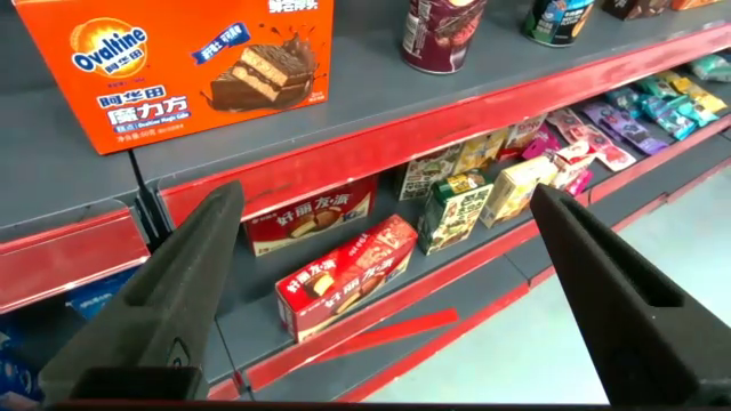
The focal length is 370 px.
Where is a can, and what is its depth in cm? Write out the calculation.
Position in the image: (442, 21)
Endpoints: (404, 37), (471, 37)
Size in pixels = 471 - 404 = 67 px
True size ≈ 6.3 cm
Depth = focal length * true size / size in pixels = 370 * 6.3 / 67 = 34.8 cm
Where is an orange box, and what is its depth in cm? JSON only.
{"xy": [174, 69], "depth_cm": 24.5}
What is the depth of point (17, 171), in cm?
24.0
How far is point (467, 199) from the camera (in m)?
0.679
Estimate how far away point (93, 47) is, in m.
0.216
